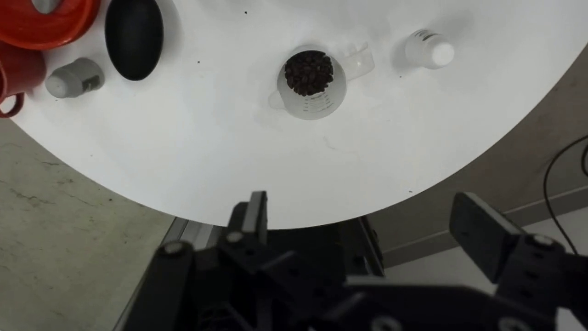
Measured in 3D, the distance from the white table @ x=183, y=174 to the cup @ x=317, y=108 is twenty-four centimetres.
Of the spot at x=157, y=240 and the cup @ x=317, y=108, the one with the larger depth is the spot at x=157, y=240.
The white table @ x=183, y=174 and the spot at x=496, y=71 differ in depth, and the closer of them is the spot at x=496, y=71.
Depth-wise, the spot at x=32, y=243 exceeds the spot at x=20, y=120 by one hundred eight centimetres.
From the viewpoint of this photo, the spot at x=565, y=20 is forty-two centimetres away.
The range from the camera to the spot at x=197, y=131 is fifty centimetres.
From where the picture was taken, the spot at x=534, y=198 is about one hundred forty-six centimetres away.
